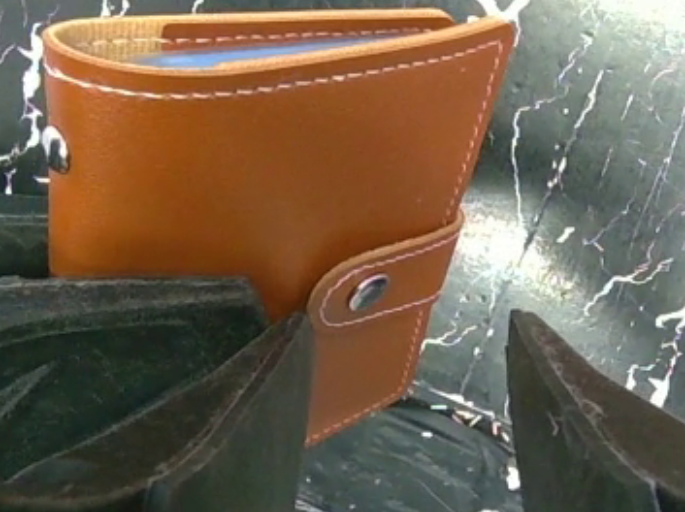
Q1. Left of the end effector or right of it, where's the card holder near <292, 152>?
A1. From what I can see, left.

